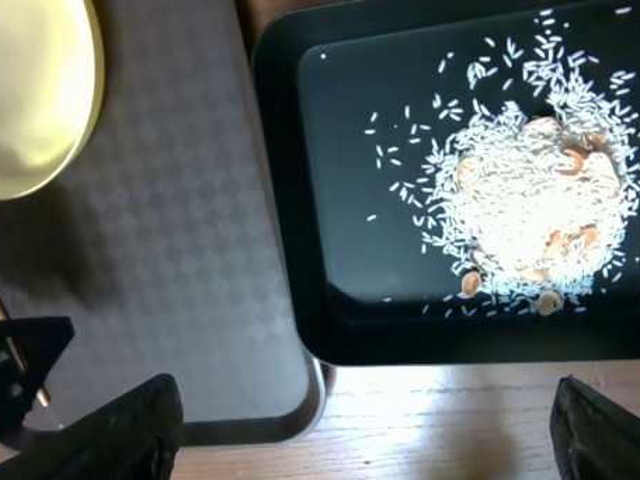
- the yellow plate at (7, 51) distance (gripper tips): 333 mm
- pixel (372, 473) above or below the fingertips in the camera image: below
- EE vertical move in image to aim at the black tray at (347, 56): up
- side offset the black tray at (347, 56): left by 9 mm
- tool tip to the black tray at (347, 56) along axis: 200 mm
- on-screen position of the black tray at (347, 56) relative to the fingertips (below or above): above
